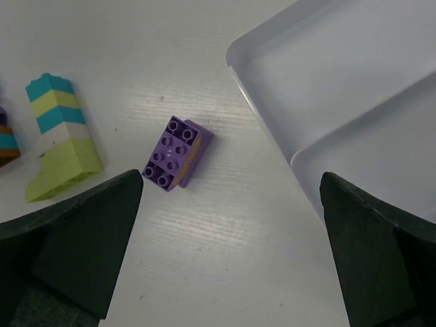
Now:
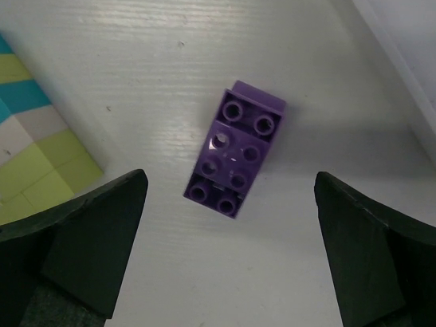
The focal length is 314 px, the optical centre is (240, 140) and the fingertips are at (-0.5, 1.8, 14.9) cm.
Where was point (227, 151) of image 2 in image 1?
[167, 147]
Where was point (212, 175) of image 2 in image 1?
[157, 161]
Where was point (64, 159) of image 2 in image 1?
[83, 152]
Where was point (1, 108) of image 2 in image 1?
[60, 117]
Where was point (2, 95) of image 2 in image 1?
[62, 111]
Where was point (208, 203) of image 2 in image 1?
[152, 178]
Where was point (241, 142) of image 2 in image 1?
[175, 143]
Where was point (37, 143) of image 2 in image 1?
[71, 139]
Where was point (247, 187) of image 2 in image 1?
[175, 170]
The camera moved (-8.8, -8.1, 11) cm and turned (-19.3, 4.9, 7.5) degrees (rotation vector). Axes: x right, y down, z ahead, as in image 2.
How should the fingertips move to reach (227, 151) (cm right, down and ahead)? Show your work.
In image 1: (167, 147)
Lens distortion: small
With the camera's turn undone = (167, 147) rotated by (19.3, -4.9, -7.5) degrees = (128, 49)
Shift in y = 49 − 151 = -102 px
Pixels from centre = 49 − 140 = -91 px
Depth = (focal length × move down − pixels from centre × move ahead) ÷ shift = (314 × (-8.1) − (-91) × 11) ÷ (-102) = (-2543.4 − (-1001)) ÷ (-102) = -1542.4 ÷ (-102) = 15.1 cm
Right of the camera = (x − centre x) × depth ÷ focal length = (227 − 240) × 15.1 ÷ 314 = -0.6 cm
Down from the camera = (y − centre y) × depth ÷ focal length = (151 − 140) × 15.1 ÷ 314 = 0.5 cm
From the fingertips = (right, down, depth) − fingertips = (-0.6, 0.5, 15.1) − (-0.5, 1.8, 14.9) = (-0.1, -1.3, 0.2) cm
Between the fingers? maybe
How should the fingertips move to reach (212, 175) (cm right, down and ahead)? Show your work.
In image 1: (157, 161)
Lens distortion: small
With the camera's turn undone = (157, 161) rotated by (19.3, -4.9, -7.5) degrees = (121, 66)
Shift in y = 66 − 175 = -109 px
Pixels from centre = 66 − 140 = -74 px
Depth = (focal length × move down − pixels from centre × move ahead) ÷ shift = (314 × (-8.1) − (-74) × 11) ÷ (-109) = (-2543.4 − (-814)) ÷ (-109) = -1729.4 ÷ (-109) = 15.9 cm
Right of the camera = (x − centre x) × depth ÷ focal length = (212 − 240) × 15.9 ÷ 314 = -1.4 cm
Down from the camera = (y − centre y) × depth ÷ focal length = (175 − 140) × 15.9 ÷ 314 = 1.8 cm
From the fingertips = (right, down, depth) − fingertips = (-1.4, 1.8, 15.9) − (-0.5, 1.8, 14.9) = (-0.9, 0.0, 1.0) cm
Between the fingers? maybe
